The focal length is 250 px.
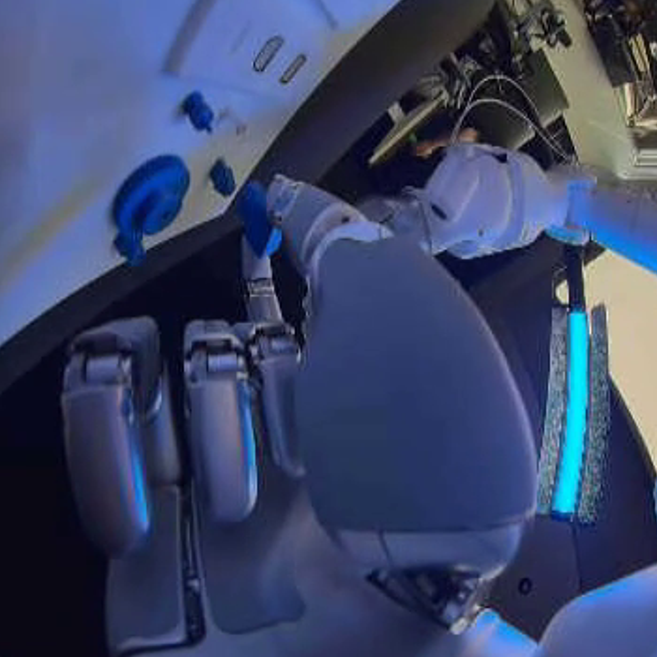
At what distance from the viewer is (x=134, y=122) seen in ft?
0.289

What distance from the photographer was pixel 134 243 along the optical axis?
0.156m

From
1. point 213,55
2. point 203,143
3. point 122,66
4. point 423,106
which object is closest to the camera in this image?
point 122,66

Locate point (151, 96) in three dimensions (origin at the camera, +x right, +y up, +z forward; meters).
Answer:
(-0.088, 0.090, 0.084)

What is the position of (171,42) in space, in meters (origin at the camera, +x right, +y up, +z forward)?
(-0.068, 0.098, 0.068)

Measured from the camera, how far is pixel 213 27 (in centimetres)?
7.1

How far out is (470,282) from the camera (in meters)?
2.591

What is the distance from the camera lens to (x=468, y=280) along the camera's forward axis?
8.500ft

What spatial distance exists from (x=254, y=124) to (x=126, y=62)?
0.142 metres

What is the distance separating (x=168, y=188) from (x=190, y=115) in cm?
4.5

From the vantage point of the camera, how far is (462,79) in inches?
33.92

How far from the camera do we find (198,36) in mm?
70

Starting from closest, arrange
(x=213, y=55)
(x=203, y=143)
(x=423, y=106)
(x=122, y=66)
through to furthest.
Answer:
1. (x=122, y=66)
2. (x=213, y=55)
3. (x=203, y=143)
4. (x=423, y=106)

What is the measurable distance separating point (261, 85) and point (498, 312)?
2.542 m

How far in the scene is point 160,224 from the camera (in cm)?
15.5

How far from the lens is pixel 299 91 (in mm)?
180

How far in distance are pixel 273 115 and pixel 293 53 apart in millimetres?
74

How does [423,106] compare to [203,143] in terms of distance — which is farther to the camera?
[423,106]

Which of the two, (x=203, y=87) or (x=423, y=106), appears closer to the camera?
(x=203, y=87)

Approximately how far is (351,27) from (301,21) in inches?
2.64

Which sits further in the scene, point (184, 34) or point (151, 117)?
point (151, 117)

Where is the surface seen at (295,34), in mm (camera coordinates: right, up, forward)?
(-19, 145, 113)

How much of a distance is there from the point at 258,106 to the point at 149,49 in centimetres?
11.7
